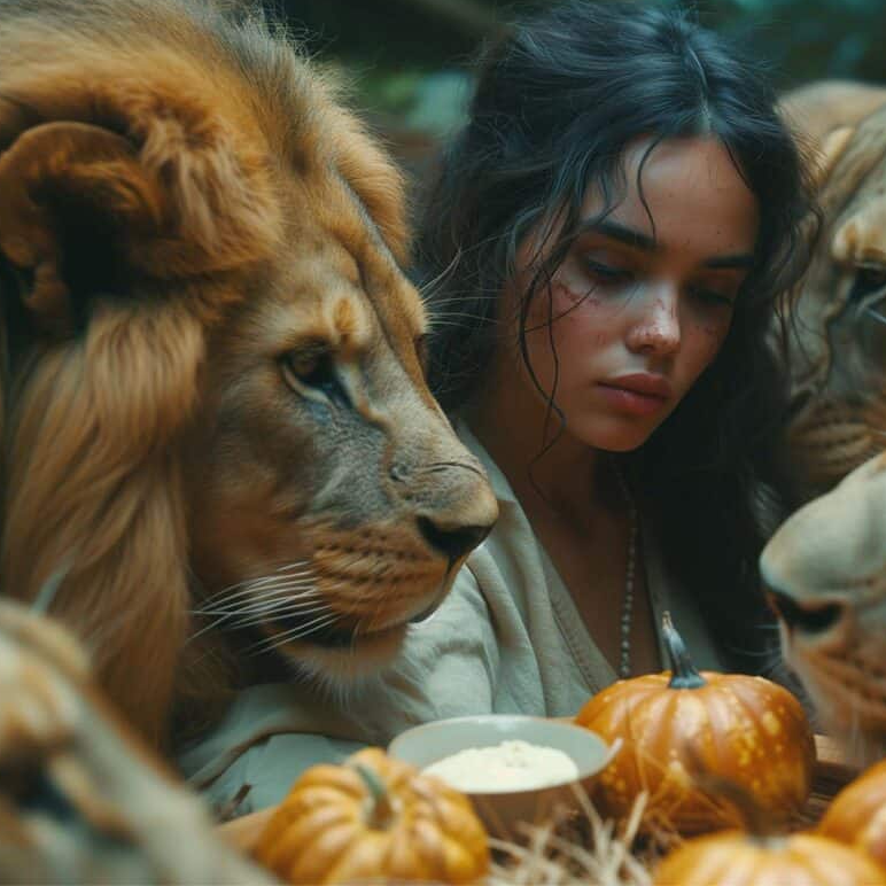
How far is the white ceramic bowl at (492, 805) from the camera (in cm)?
114.5
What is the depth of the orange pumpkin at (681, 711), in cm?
116.6
